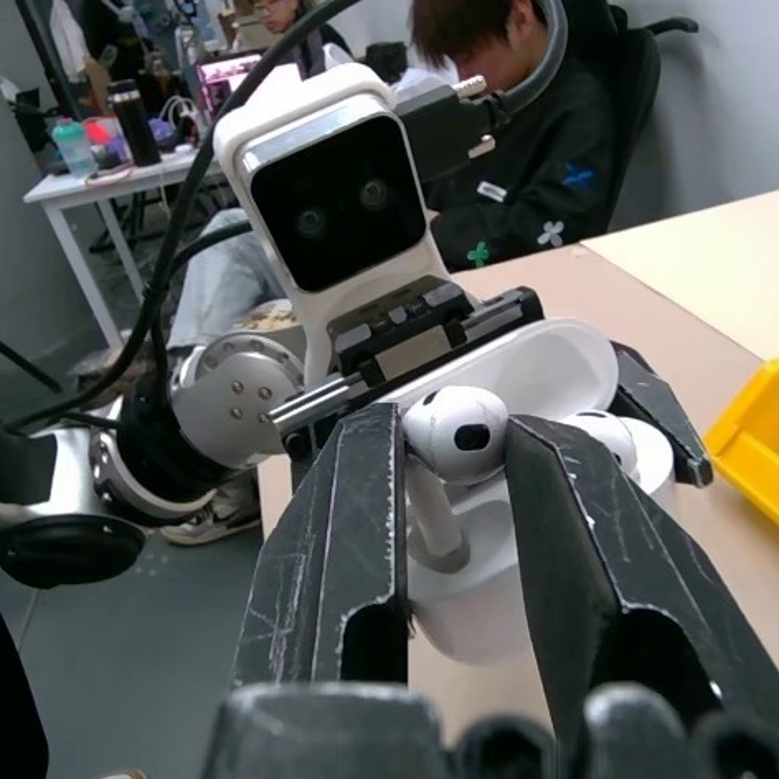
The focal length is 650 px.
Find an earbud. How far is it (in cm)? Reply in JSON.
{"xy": [456, 428], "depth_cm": 9.9}
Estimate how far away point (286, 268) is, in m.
0.169
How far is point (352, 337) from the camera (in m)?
0.162
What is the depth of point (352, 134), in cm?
15.2
